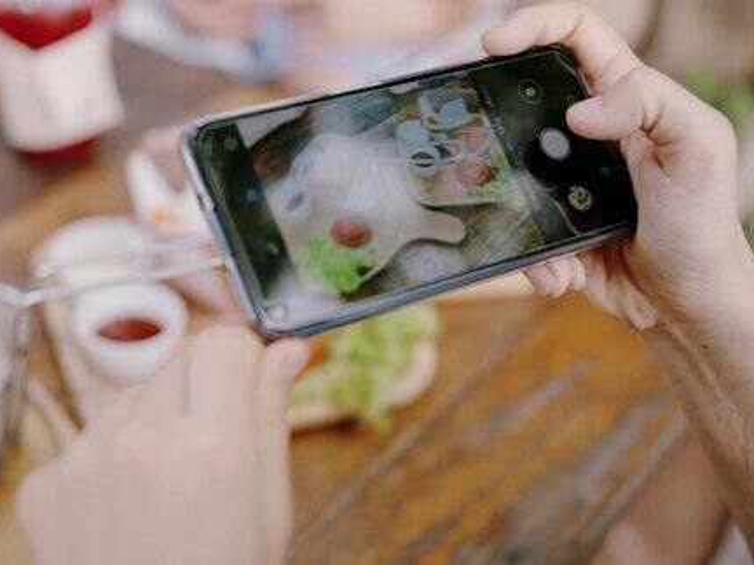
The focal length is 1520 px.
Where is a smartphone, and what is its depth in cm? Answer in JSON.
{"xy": [405, 187], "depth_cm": 56.5}
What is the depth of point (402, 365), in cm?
67.1
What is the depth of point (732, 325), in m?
0.581
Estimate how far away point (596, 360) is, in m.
0.708
